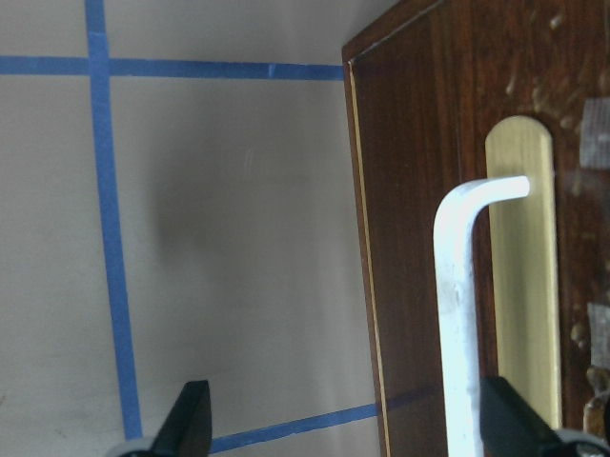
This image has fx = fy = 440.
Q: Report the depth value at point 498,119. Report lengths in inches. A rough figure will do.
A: 7 inches
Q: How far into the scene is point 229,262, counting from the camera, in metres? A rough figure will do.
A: 0.28 metres
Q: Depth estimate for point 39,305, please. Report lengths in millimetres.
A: 252 millimetres
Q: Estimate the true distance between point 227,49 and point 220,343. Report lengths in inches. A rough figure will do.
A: 7 inches
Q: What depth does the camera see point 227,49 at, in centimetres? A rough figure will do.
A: 27 centimetres
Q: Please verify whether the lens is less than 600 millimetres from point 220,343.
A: Yep
